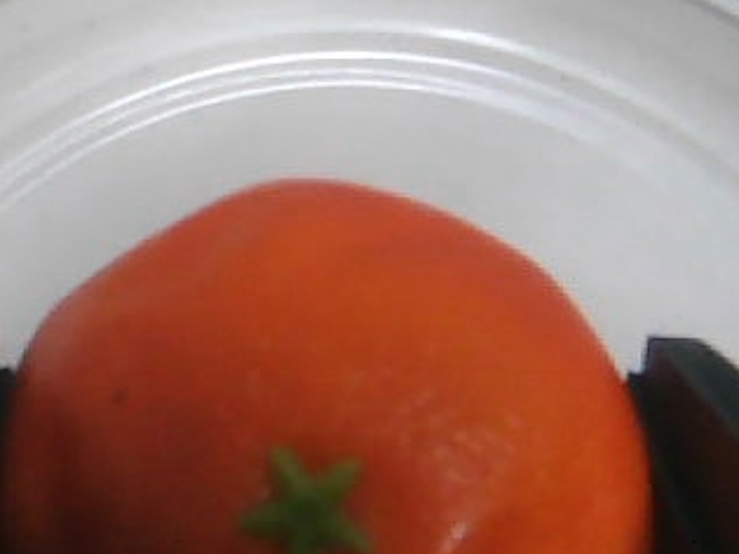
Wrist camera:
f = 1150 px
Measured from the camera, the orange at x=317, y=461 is 0.088 metres away.
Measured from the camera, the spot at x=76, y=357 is 0.103 metres away.
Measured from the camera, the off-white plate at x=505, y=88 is 0.186 metres away.
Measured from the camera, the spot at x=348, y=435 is 0.092 metres away.
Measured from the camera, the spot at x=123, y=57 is 0.176 metres away.
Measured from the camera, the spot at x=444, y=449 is 0.090 metres away.
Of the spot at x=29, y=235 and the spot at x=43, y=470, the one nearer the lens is the spot at x=43, y=470.
